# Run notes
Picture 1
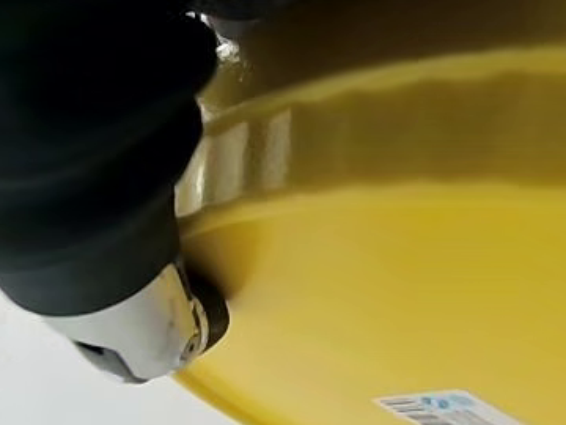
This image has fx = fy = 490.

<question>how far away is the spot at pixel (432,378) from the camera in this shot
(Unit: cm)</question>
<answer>about 12.6 cm</answer>
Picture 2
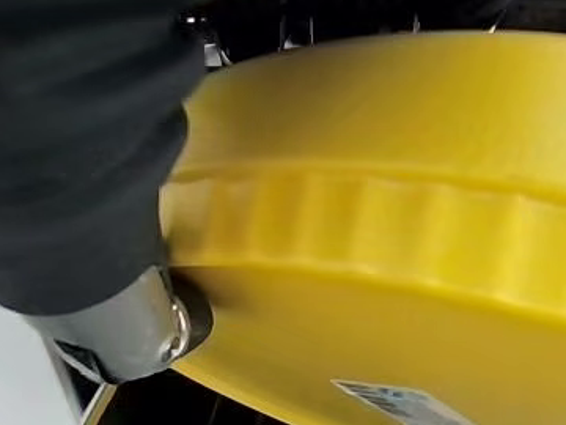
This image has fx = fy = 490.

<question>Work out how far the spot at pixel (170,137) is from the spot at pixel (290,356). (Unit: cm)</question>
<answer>about 9.2 cm</answer>
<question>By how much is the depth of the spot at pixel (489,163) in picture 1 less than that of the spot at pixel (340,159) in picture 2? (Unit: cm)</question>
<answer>3.6 cm</answer>
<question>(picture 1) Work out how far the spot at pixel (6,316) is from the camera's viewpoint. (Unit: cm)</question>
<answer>about 95.9 cm</answer>
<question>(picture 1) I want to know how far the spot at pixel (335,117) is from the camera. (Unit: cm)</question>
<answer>about 6.6 cm</answer>
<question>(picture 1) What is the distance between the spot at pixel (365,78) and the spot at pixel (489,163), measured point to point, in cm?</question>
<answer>about 1.9 cm</answer>
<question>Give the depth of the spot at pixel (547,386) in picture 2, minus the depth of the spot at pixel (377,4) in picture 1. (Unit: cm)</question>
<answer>4.0 cm</answer>
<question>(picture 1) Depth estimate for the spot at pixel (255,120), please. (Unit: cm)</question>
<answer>about 7.7 cm</answer>
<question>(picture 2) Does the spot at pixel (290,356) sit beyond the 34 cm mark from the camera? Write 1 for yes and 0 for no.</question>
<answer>0</answer>
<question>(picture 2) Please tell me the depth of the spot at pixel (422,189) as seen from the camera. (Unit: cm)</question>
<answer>about 8.1 cm</answer>
